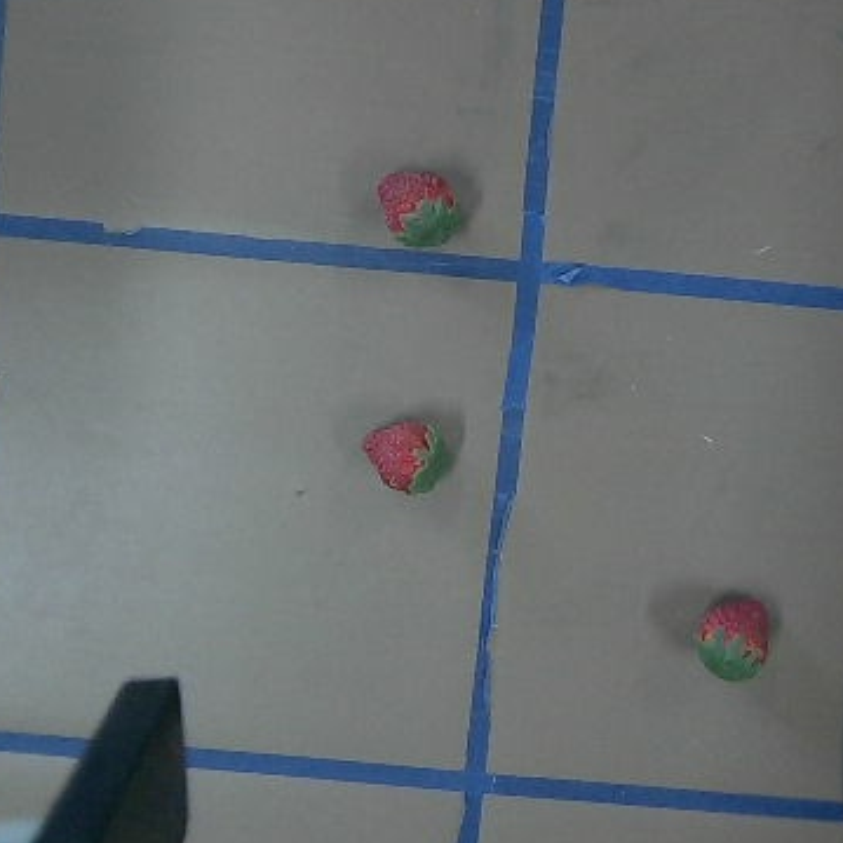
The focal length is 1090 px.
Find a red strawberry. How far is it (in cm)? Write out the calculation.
Location: (419, 207)
Endpoints: (383, 208), (459, 208)
Apparent size = 459 - 383 = 76 px
Actual size ≈ 3.2 cm
Depth = focal length · actual size / apparent size = 1090 · 3.2 / 76 = 45.9 cm
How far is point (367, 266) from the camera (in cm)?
48.5
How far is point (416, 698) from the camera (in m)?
0.503
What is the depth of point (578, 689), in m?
0.503
